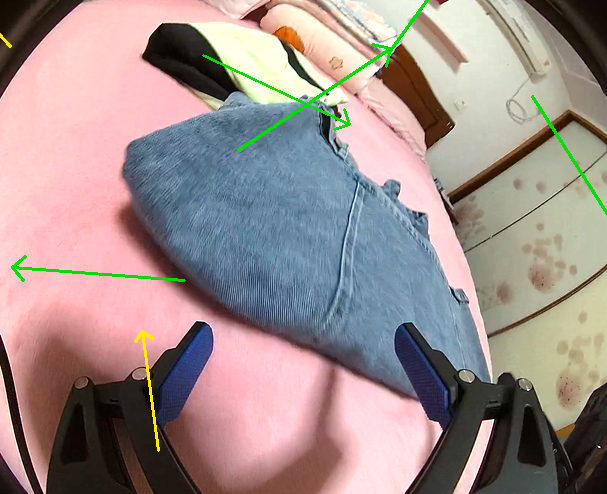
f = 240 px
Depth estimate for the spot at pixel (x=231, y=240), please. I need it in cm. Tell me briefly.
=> It's 11.5 cm away.
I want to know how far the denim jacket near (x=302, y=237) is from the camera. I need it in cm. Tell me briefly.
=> Maybe 15.5 cm.
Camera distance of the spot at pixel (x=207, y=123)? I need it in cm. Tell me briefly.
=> Maybe 10.7 cm.
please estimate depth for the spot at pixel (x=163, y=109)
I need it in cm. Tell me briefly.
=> Its depth is about 16.0 cm.
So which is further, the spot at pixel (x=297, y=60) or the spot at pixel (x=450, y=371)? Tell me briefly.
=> The farther one is the spot at pixel (x=297, y=60).
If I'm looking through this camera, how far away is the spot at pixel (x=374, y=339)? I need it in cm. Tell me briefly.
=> I'd estimate 15.5 cm.
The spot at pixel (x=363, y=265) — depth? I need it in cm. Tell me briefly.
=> About 19.8 cm.
